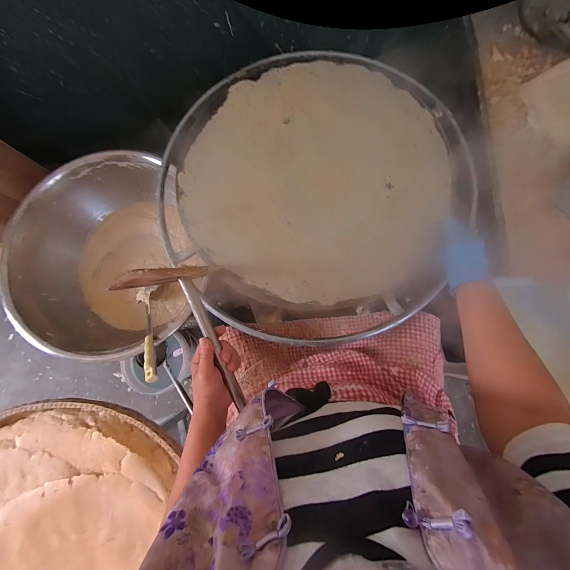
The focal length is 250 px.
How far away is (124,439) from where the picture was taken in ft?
2.02

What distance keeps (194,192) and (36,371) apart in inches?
45.42

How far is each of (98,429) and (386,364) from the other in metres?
0.70

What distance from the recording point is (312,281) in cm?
49.6

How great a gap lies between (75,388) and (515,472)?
138.1 cm

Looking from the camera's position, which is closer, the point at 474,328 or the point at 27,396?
the point at 474,328

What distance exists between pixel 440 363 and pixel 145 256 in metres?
0.90

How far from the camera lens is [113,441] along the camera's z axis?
59.0cm

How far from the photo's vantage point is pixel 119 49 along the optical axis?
76.2 centimetres

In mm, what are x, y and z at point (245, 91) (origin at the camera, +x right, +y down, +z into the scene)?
(-89, -444, 569)

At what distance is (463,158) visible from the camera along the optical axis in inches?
22.49

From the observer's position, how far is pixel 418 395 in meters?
0.46

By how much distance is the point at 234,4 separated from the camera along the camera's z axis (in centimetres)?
69.4

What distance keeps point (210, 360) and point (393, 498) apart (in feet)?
0.90

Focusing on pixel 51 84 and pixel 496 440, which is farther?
pixel 51 84

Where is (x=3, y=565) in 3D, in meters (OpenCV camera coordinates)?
(-0.664, 0.661, 0.586)

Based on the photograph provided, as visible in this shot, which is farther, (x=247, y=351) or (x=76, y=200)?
(x=76, y=200)

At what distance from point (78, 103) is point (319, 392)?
127.2cm

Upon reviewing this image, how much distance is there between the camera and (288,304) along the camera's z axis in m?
0.49

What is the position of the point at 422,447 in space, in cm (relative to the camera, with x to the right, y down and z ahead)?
(11.9, 14.1, 21.5)

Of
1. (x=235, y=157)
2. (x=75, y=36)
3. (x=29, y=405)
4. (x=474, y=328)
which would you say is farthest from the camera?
(x=75, y=36)

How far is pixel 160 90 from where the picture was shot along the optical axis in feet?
2.88

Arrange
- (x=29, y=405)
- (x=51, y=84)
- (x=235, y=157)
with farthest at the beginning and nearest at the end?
(x=51, y=84) → (x=29, y=405) → (x=235, y=157)
